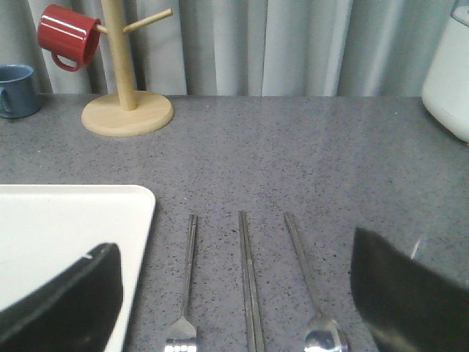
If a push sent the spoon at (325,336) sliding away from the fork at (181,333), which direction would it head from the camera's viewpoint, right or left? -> right
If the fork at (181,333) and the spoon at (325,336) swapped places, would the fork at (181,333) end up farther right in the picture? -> yes
